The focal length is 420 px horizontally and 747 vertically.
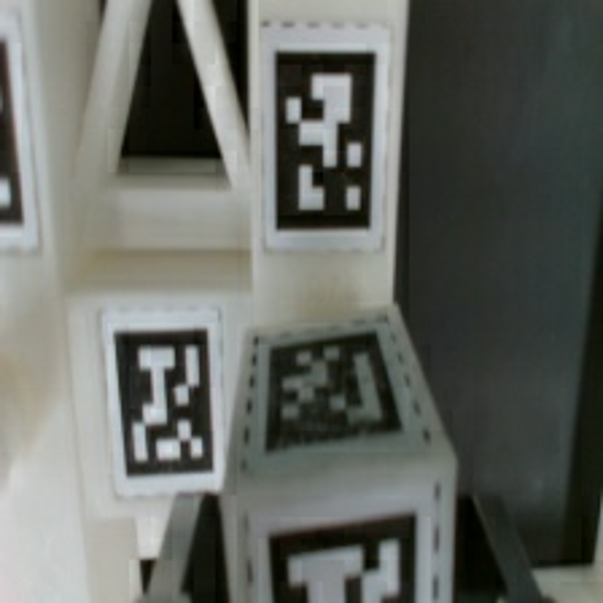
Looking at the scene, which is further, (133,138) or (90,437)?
(133,138)

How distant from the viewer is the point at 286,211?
0.094m

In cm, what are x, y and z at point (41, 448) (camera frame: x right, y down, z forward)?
(-6.2, 2.0, 10.0)

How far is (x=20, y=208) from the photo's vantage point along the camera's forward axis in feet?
0.298

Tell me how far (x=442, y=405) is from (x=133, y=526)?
142 millimetres

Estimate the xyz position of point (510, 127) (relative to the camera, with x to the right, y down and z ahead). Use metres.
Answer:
(0.089, -0.041, 0.185)

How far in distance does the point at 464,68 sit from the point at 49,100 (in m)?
0.154

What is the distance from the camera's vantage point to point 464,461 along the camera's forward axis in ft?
0.703

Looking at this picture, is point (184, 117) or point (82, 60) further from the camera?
point (184, 117)

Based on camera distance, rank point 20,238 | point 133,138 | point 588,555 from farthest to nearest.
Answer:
point 588,555 → point 133,138 → point 20,238

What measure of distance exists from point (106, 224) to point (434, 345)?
15.0cm

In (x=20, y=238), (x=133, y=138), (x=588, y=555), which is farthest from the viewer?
(x=588, y=555)

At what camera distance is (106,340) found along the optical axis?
97 mm

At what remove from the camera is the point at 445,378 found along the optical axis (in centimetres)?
20.5

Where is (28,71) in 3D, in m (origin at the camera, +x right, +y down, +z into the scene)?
(-0.056, -0.026, 0.087)

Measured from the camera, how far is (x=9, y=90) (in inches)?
3.42

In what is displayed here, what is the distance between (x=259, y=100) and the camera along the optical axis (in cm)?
9.0

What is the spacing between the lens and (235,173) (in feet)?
0.333

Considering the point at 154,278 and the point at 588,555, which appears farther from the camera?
the point at 588,555

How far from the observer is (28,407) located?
96mm

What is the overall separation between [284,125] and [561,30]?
0.486 ft

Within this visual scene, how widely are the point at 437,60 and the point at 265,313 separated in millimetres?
119

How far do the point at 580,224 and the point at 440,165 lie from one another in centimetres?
6.8
